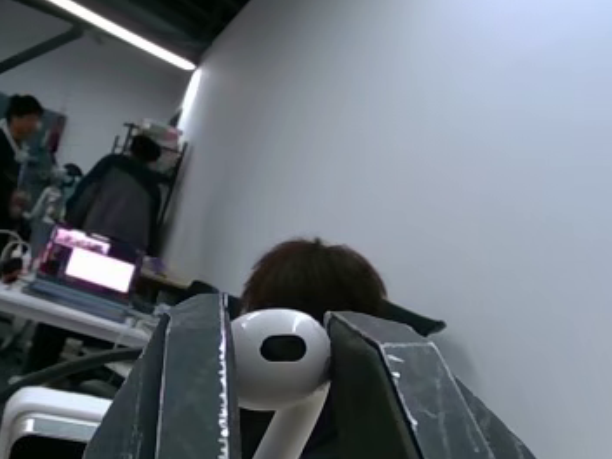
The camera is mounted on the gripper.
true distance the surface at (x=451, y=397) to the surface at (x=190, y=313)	3.4 centimeters
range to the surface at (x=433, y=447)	6.6 centimeters
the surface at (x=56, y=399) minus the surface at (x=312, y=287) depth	-84.0 centimeters
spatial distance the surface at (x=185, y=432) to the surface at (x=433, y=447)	2.4 centimeters
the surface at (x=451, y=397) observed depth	7.2 centimeters
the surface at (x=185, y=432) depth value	6.4 centimeters
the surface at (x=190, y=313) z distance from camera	8.7 centimeters
